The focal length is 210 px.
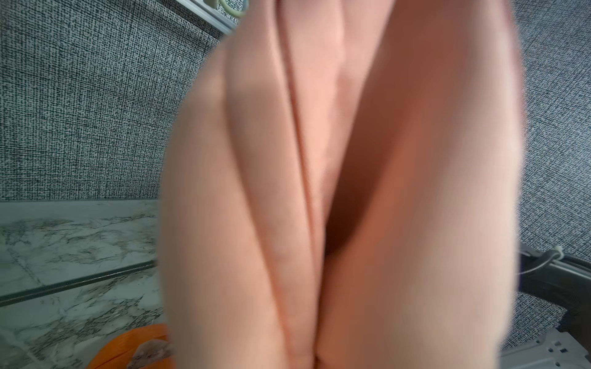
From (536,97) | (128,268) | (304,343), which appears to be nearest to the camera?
(304,343)

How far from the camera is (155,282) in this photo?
406mm

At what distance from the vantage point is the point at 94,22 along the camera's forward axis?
381 millimetres

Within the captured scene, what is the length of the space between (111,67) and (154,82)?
7.6 centimetres

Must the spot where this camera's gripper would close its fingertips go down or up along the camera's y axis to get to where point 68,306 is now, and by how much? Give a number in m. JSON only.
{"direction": "down", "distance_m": 0.120}

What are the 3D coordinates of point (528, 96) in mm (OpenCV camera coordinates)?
(587, -224, 535)

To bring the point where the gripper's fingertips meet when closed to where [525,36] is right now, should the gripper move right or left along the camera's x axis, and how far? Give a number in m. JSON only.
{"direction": "right", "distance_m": 0.580}

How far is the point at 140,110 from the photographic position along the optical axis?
1.620ft

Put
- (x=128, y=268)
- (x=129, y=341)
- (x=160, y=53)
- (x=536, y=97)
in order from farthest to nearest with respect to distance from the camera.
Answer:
(x=536, y=97)
(x=160, y=53)
(x=128, y=268)
(x=129, y=341)

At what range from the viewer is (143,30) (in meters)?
0.43

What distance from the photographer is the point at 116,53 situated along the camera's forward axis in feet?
1.39

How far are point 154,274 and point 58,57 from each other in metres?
0.41

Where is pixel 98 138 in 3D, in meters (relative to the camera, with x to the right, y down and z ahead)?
(-0.463, -0.105, 0.468)

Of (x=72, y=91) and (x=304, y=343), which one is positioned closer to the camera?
(x=304, y=343)

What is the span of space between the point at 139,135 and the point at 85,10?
0.23 m

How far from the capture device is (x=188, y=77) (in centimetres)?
52.9

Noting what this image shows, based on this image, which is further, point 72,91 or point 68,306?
point 72,91

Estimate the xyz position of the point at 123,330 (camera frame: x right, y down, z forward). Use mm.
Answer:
(-286, 212, 329)

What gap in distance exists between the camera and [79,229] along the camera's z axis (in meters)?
0.42

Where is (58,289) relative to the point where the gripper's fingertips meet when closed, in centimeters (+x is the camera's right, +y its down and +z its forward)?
(-38.9, 10.0, 23.3)

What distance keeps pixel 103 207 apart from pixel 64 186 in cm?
8.5

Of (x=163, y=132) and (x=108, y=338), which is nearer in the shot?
(x=108, y=338)

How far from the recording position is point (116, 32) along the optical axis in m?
0.41

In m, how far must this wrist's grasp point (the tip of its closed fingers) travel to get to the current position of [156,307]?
0.41

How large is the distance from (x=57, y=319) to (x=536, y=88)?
106.9 cm

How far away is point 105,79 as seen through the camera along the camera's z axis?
43.3cm

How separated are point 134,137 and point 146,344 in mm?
429
